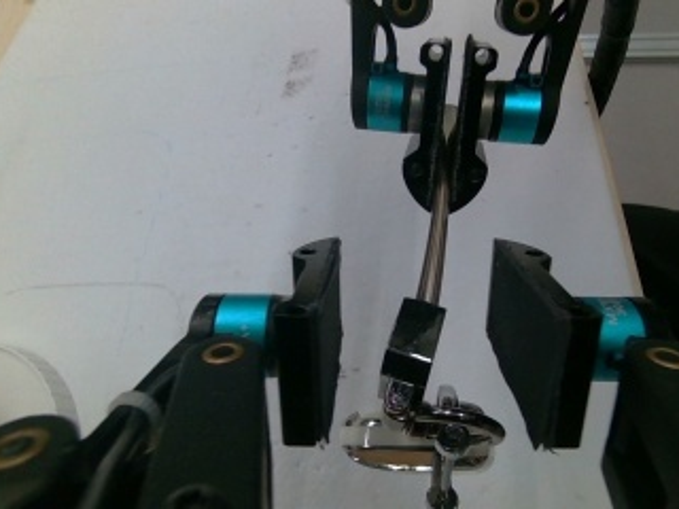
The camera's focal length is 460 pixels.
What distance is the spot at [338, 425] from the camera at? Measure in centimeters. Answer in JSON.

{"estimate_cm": 24.3}

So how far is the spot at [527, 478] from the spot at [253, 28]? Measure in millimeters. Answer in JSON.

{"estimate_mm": 392}

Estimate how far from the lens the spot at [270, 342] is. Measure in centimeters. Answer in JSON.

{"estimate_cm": 8.0}

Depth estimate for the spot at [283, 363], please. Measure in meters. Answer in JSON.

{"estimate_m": 0.078}

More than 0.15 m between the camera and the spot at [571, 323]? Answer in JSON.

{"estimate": false}

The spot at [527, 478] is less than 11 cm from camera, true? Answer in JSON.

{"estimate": false}

